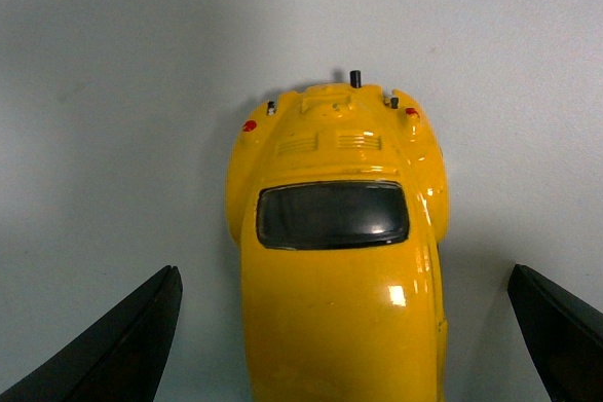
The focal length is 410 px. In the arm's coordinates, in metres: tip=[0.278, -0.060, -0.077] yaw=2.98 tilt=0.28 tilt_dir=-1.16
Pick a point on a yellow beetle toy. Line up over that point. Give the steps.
Yellow beetle toy: pixel (339, 281)
Going straight down, the gripper lands at: (338, 269)
Offset right in the picture ~ 0.001 m
Offset up in the picture ~ 0.013 m, after correcting for the viewing angle (in raw pixels, the point is below the landing spot)
Picture right, in the arm's axes = (cos(yaw), sin(yaw)) = (cos(2.98), sin(2.98)) = (-0.987, 0.161)
Picture up, in the arm's axes = (-sin(yaw), cos(yaw)) = (-0.161, -0.987)
Move = offset right * picture right + offset up * picture up = 0.001 * (-0.987, 0.161) + 0.013 * (-0.161, -0.987) = (-0.003, -0.013) m
Goal = tip + move = (0.278, -0.060) + (-0.003, -0.013) = (0.275, -0.073) m
Distance to move = sqrt((-0.003)**2 + (-0.013)**2) = 0.013 m
Already lined up (within 0.02 m)? 0.013 < 0.02, so yes
